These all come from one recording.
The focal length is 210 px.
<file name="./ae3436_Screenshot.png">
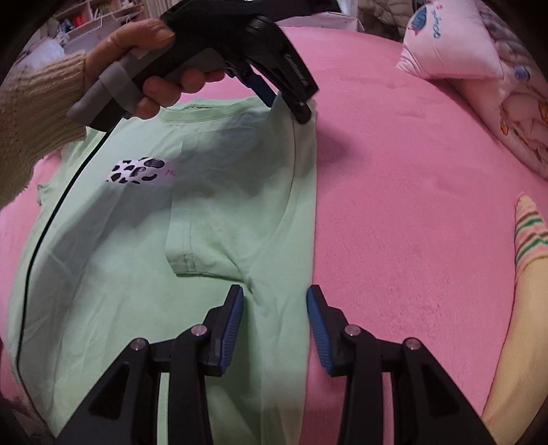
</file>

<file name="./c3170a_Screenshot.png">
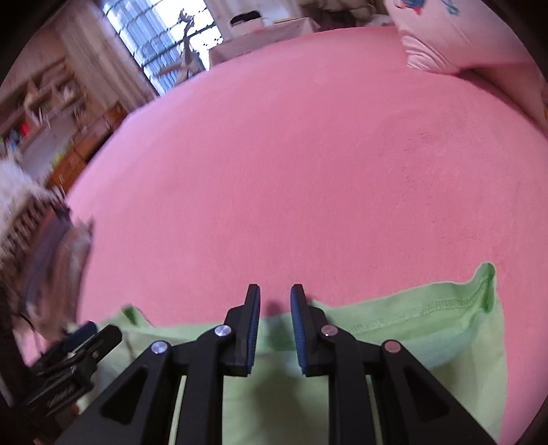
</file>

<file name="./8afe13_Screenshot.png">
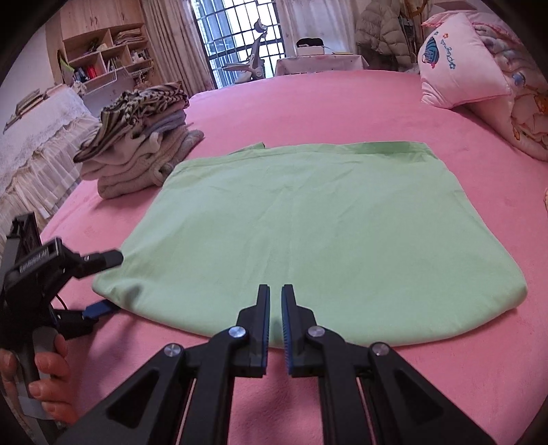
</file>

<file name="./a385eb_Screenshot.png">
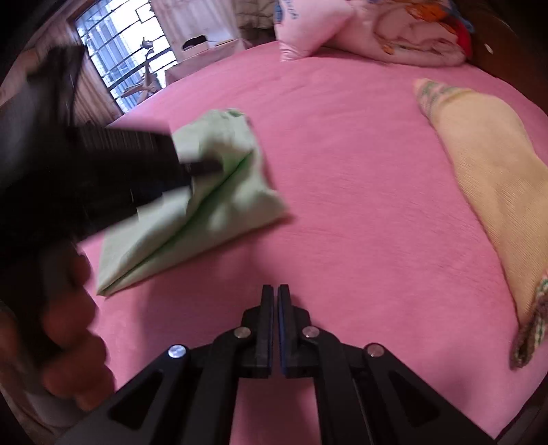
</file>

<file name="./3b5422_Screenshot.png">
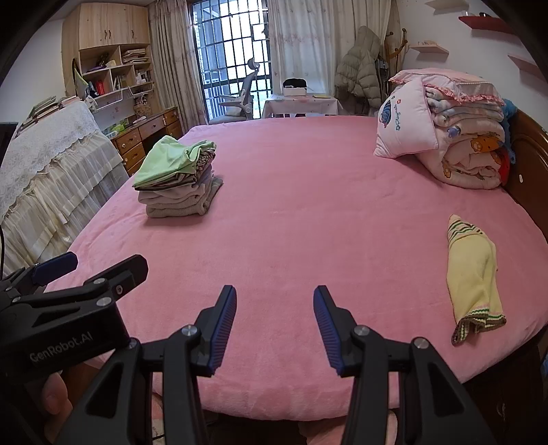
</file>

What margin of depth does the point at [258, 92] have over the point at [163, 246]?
167.7 cm
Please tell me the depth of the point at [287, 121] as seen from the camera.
138.5 cm
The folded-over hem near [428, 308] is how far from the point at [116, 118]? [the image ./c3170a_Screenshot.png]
240.9 cm
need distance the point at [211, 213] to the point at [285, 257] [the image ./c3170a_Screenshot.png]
9.1 cm
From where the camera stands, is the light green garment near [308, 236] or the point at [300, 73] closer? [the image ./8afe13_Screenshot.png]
The light green garment near [308, 236]
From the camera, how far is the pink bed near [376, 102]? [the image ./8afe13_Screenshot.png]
47.0 cm
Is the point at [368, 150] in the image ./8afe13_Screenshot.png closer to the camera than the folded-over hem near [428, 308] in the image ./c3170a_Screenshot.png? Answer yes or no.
No
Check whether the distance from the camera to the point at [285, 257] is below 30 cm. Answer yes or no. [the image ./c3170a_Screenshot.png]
Yes
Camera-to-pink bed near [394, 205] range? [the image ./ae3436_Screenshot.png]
15.9 cm
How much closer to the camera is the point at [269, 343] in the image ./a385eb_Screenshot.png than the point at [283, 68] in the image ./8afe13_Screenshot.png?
117.6 cm
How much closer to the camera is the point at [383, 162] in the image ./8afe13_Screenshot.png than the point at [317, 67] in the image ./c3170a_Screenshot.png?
8.6 cm
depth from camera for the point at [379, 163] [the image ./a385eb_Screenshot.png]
18.3 cm
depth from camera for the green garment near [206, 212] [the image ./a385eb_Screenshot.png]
18.3 cm
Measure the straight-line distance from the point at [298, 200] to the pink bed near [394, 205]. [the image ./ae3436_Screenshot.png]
8.5 cm
